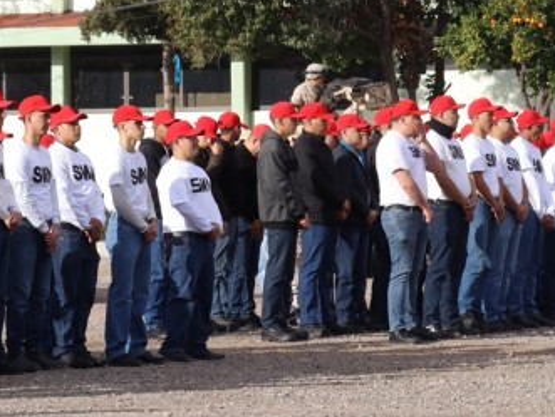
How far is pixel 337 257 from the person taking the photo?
69.7 feet

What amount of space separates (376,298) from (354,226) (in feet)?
2.92

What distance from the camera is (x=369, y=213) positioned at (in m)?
21.3

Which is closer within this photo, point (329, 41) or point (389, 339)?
point (389, 339)

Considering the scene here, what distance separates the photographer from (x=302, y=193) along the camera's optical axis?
66.9ft

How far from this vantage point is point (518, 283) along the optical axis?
22185 mm

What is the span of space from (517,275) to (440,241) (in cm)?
172

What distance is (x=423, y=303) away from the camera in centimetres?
2100

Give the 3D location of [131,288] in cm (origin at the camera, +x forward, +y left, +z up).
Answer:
(1744, 109, -61)

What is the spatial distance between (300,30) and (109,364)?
2279 cm

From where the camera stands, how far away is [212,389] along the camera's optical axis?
1552 centimetres

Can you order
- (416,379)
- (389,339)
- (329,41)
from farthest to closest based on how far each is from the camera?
(329,41) → (389,339) → (416,379)

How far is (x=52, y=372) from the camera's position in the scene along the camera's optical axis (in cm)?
1691

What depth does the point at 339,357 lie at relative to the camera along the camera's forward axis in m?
18.3

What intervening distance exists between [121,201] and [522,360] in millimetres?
3392

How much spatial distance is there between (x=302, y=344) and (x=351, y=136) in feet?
9.22

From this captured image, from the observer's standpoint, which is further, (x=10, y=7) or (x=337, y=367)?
(x=10, y=7)

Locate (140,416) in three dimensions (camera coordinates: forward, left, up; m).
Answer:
(13.75, 0.81, -1.23)

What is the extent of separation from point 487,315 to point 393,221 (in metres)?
1.81

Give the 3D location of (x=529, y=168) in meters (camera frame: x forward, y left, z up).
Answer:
(22.32, -2.39, 0.39)

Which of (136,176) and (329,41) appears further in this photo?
(329,41)

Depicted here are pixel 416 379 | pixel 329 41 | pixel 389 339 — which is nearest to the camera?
pixel 416 379

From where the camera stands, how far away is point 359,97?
104 ft
